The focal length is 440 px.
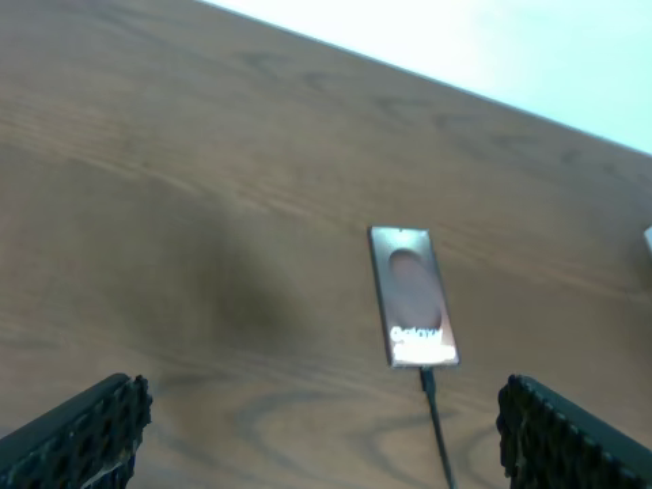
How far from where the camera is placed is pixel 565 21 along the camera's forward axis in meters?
0.63

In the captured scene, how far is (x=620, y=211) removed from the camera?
0.69 m

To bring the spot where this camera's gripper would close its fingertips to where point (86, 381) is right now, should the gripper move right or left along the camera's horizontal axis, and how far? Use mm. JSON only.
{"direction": "left", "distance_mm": 186}

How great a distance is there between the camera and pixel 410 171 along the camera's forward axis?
58.6 cm

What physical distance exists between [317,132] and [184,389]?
35.2 centimetres

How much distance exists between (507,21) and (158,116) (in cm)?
50.7

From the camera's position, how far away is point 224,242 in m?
0.44

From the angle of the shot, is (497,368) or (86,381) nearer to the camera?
(86,381)

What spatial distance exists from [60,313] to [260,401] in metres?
0.18

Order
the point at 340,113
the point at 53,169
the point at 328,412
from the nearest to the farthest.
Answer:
the point at 328,412
the point at 53,169
the point at 340,113

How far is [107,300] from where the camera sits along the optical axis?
0.38 meters

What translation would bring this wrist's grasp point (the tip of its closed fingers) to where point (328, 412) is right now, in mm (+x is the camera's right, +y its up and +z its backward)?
(3, -114, -293)

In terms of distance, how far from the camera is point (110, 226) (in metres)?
0.41

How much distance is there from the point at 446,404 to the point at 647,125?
0.68m

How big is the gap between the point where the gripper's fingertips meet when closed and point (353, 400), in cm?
32.5

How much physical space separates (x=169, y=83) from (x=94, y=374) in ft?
1.16

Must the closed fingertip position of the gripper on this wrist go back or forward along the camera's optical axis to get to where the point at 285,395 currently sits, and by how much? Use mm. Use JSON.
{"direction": "forward", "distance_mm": 289}

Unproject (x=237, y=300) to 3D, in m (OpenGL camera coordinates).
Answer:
(-0.084, -0.053, -0.415)

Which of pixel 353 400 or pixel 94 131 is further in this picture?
pixel 94 131

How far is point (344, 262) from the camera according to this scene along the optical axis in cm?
47.6

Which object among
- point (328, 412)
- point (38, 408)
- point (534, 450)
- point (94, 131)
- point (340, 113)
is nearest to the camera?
point (534, 450)

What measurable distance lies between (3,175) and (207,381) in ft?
0.89

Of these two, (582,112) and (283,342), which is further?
(582,112)

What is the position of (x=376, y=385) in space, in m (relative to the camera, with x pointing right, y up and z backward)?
(0.048, -0.133, -0.416)

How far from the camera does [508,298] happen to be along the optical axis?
0.53 m

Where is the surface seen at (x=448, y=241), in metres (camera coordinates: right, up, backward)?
(0.150, 0.004, -0.542)

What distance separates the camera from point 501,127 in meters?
0.71
